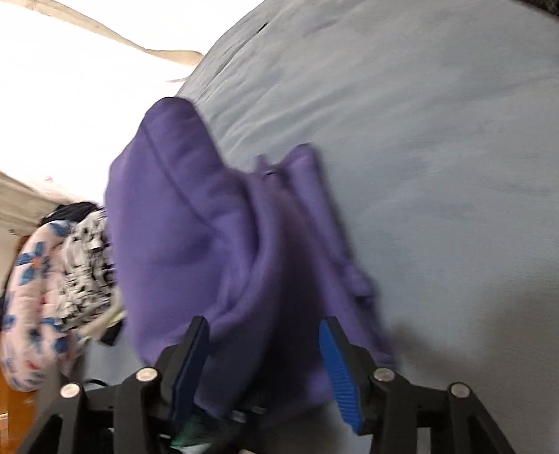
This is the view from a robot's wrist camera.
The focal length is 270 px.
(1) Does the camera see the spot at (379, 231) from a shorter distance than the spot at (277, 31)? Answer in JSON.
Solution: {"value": true}
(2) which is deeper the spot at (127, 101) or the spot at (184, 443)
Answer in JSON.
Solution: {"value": "spot at (127, 101)"}
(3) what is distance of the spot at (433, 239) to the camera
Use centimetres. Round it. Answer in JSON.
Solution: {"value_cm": 15}
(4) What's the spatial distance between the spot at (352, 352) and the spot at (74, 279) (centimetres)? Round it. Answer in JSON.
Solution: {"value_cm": 71}
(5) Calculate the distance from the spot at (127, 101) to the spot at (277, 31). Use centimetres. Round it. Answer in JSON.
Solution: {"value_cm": 90}
